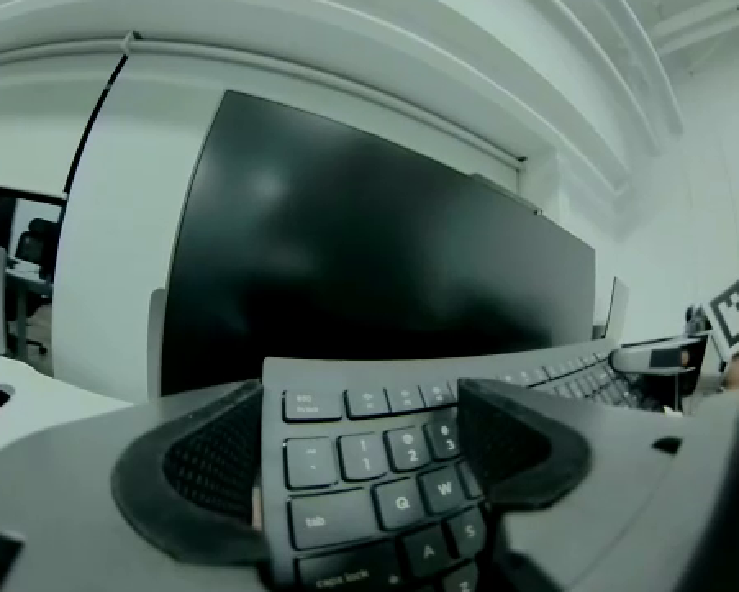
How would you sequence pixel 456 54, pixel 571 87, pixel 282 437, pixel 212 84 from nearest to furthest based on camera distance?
1. pixel 282 437
2. pixel 212 84
3. pixel 456 54
4. pixel 571 87

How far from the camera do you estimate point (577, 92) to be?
78.7 centimetres

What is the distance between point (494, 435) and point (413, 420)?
32 millimetres

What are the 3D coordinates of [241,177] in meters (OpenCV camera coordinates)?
(-0.077, -0.068, 0.127)

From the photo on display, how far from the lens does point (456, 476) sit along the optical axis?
0.080 metres

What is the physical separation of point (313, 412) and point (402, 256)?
0.123 metres

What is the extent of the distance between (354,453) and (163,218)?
2.722ft

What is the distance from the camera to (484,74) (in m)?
0.712

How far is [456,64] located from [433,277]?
0.938 m

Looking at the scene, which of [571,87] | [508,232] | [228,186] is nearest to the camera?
[228,186]

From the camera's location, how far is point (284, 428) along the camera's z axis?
78mm

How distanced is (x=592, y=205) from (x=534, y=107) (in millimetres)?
680

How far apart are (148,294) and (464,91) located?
124.9 centimetres

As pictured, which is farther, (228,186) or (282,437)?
(228,186)

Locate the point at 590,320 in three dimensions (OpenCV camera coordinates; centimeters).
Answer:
(36.6, 5.3, 33.6)

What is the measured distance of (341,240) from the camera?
156mm

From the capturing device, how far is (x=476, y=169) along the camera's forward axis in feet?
3.109

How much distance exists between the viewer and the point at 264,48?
0.549 m

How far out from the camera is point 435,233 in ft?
0.611

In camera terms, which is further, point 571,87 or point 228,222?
point 571,87

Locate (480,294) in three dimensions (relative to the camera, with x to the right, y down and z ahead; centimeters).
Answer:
(9.9, 0.0, 21.1)

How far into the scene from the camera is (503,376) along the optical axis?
0.116 m
